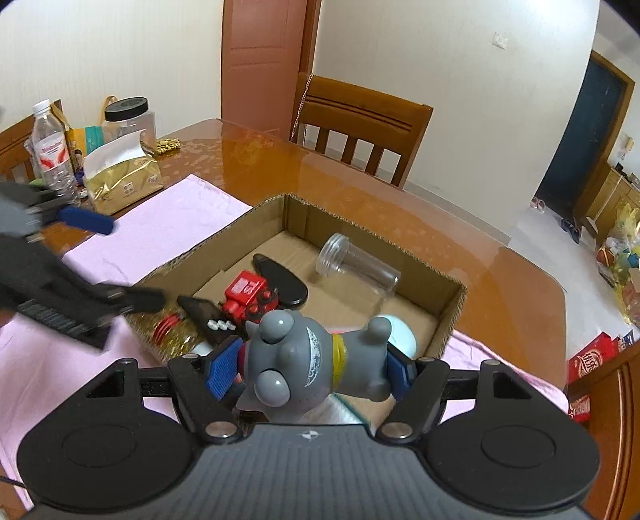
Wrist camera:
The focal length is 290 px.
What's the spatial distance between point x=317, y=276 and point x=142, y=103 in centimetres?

46.7

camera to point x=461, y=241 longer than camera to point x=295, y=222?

Yes.

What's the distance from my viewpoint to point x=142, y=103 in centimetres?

43.1

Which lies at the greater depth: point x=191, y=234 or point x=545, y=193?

point x=545, y=193

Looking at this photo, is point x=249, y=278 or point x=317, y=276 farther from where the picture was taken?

point x=317, y=276

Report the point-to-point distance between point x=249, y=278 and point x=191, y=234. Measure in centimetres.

16.2

